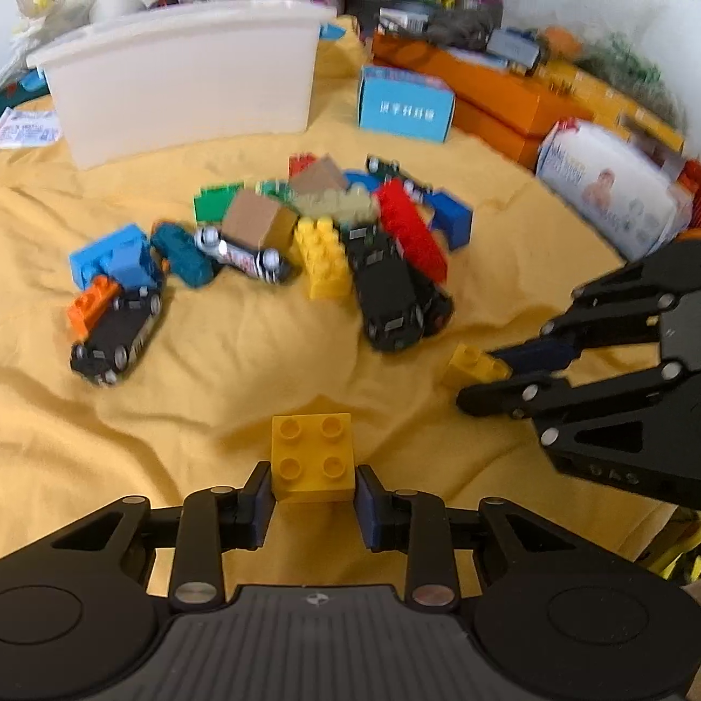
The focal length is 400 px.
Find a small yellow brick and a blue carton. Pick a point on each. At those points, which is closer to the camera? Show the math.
Small yellow brick: pixel (312, 448), depth: about 14.5 cm
Blue carton: pixel (405, 103), depth: about 33.2 cm
Depths: 14.5 < 33.2
Closer: small yellow brick
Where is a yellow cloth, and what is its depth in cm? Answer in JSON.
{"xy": [0, 446], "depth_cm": 15.1}
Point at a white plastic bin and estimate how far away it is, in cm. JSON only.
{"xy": [180, 74], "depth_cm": 25.0}
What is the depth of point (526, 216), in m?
0.285
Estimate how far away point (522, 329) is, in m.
0.215
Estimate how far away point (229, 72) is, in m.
0.263
